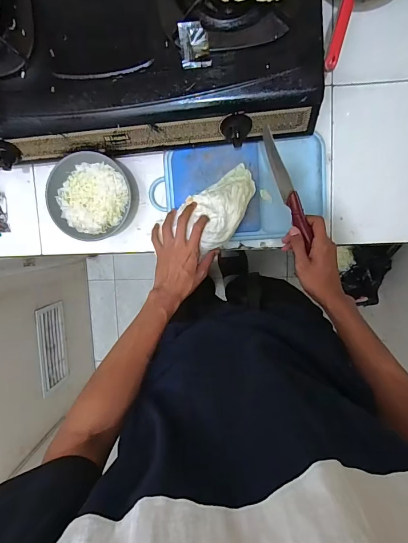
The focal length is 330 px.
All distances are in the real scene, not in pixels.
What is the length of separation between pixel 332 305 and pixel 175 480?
1.162 ft

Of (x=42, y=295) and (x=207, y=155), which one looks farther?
(x=42, y=295)

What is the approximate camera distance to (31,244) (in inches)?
32.66

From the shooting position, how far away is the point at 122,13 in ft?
1.74

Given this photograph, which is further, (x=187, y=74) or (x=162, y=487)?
(x=187, y=74)

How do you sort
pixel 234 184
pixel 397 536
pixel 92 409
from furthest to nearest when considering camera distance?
pixel 234 184, pixel 92 409, pixel 397 536

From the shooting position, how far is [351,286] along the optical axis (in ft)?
3.31

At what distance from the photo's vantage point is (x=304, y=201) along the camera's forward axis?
2.164 ft

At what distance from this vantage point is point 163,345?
506 millimetres

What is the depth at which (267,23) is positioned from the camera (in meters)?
0.51

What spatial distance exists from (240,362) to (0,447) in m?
0.95

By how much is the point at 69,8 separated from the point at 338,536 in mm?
720

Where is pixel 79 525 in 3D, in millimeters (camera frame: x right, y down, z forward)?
(-92, 188, 246)

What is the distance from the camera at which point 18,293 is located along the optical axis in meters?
1.04

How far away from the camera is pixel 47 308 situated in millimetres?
1205

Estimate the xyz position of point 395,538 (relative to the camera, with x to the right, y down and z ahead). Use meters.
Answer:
(0.109, 0.153, 0.191)

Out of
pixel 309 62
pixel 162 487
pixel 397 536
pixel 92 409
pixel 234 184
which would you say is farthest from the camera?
pixel 234 184

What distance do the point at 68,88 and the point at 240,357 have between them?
50.3cm

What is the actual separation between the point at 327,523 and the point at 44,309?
3.893 feet

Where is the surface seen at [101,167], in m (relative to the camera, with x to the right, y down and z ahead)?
(-0.195, -0.198, 0.635)

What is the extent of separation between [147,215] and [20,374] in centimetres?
73.7

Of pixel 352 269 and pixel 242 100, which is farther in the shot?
pixel 352 269

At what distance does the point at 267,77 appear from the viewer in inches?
20.66
